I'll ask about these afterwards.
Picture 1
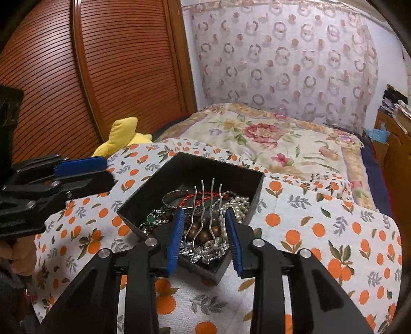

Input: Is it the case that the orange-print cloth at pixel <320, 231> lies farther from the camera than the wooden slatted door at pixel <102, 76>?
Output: no
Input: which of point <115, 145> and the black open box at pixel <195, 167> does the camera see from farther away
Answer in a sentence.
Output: Of point <115, 145> and the black open box at pixel <195, 167>, the one with the larger depth is point <115, 145>.
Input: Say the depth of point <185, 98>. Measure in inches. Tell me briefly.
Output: The depth of point <185, 98> is 49.0 inches.
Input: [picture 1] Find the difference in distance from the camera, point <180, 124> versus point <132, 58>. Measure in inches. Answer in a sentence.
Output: The additional distance from the camera to point <180, 124>, beyond point <132, 58>, is 14.1 inches.
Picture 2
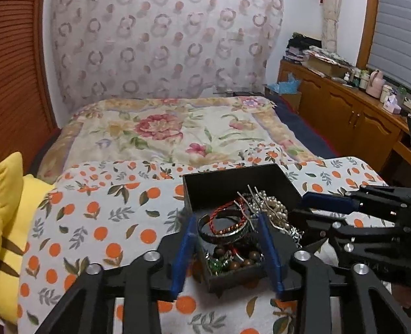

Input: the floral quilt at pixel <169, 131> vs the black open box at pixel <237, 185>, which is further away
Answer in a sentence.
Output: Ranking the floral quilt at pixel <169, 131> and the black open box at pixel <237, 185> by depth, the farther comes out as the floral quilt.
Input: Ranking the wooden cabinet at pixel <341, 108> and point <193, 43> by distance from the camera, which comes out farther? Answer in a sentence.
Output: Seen from the camera, of the wooden cabinet at pixel <341, 108> and point <193, 43> the further one is point <193, 43>.
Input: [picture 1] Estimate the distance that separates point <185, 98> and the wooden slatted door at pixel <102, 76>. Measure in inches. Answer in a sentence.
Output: The direct distance between point <185, 98> and the wooden slatted door at pixel <102, 76> works out to 30.3 inches.
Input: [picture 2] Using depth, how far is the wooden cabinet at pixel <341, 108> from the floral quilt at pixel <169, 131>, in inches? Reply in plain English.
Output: Straight-line distance, the wooden cabinet at pixel <341, 108> to the floral quilt at pixel <169, 131>: 51.4 inches.
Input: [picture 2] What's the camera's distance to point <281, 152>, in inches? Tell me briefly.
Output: Looking through the camera, point <281, 152> is about 28.4 inches away.
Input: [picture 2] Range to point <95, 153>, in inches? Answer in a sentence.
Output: From where the picture was taken, point <95, 153> is about 30.5 inches away.
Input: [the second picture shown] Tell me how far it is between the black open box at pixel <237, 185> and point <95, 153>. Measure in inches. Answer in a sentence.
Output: The Euclidean distance from the black open box at pixel <237, 185> to point <95, 153> measures 28.9 inches.
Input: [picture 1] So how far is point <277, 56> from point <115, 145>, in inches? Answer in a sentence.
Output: The vector from point <277, 56> to point <115, 145> has a length of 71.4 inches.
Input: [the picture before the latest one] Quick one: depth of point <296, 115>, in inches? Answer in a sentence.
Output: The estimated depth of point <296, 115> from the camera is 62.6 inches.
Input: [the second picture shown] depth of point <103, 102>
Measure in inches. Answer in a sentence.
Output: The estimated depth of point <103, 102> from the camera is 45.1 inches.
